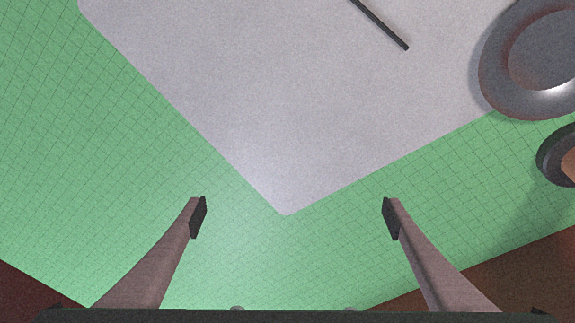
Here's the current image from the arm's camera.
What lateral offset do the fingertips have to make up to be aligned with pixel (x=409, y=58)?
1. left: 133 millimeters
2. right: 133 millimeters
2. right: 133 millimeters
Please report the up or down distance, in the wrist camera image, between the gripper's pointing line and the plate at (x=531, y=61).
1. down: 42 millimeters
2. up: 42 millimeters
2. up: 42 millimeters
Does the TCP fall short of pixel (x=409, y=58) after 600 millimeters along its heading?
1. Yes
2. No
2. No
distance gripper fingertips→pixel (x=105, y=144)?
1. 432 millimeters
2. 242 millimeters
1. 432 millimeters
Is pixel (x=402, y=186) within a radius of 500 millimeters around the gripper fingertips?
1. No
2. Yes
2. Yes
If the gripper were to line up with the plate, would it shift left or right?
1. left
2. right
2. right
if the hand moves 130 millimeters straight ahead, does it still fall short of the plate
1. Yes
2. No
1. Yes
